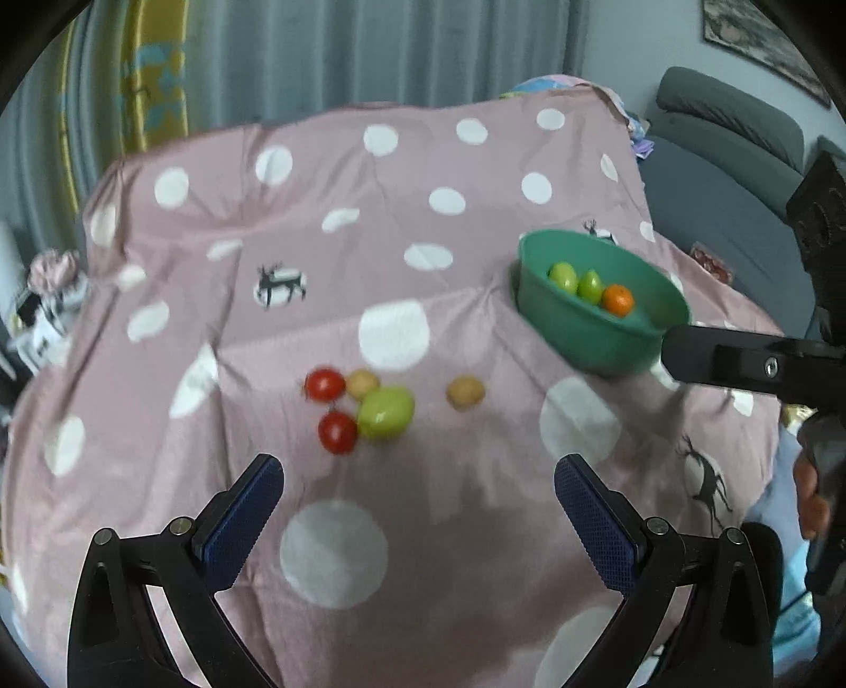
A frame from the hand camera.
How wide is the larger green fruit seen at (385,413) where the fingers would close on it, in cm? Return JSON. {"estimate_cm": 4.0}
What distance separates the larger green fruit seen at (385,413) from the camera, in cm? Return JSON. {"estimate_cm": 21.8}
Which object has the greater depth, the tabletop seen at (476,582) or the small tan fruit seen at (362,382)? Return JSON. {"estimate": "small tan fruit"}
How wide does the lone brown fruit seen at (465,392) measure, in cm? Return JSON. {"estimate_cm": 3.0}
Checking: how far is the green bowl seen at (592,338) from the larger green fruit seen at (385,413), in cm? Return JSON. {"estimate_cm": 18.1}
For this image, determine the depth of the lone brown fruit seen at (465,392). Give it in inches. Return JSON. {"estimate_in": 9.6}
